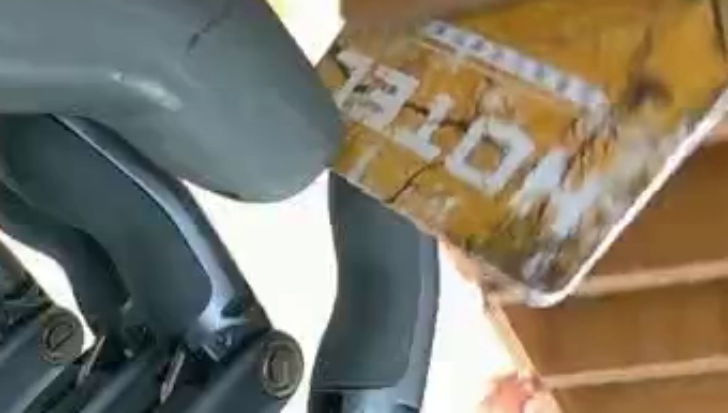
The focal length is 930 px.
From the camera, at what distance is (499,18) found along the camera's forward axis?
0.123 m

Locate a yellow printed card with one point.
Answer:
(557,131)

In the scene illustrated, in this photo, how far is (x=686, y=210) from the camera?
14.9 centimetres

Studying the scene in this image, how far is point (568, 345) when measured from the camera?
171 millimetres

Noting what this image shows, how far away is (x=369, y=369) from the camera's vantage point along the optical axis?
0.131 metres

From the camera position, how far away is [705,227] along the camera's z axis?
0.478 feet

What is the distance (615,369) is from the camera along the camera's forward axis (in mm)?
165
